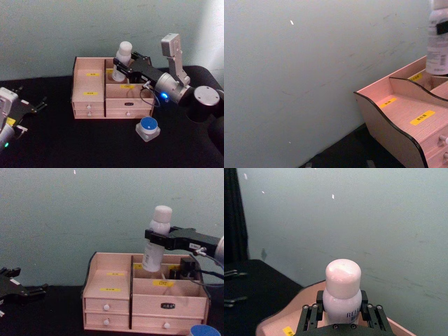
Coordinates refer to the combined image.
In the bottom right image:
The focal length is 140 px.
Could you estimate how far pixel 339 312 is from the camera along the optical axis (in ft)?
0.423

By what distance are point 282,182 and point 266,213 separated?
0.648ft

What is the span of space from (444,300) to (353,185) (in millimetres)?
333

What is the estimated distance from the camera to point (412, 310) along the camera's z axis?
32.2cm

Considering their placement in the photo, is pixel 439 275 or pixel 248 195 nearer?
pixel 439 275

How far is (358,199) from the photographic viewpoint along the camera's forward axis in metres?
0.355

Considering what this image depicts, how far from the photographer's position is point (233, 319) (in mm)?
390

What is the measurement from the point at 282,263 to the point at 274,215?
0.227 metres

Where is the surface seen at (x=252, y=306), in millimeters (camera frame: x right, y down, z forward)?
(-270, 179, 446)

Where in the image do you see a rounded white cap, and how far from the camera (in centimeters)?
(343, 283), 11.9 centimeters

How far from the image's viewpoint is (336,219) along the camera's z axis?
0.413 m

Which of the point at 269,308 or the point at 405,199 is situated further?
the point at 269,308

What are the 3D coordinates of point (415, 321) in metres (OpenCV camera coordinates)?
(0.190, 0.164, 0.323)

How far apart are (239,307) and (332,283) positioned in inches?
18.26

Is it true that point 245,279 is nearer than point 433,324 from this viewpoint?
No

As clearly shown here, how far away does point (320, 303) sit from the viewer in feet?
0.473

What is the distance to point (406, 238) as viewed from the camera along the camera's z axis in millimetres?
301

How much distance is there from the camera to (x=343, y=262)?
0.132m
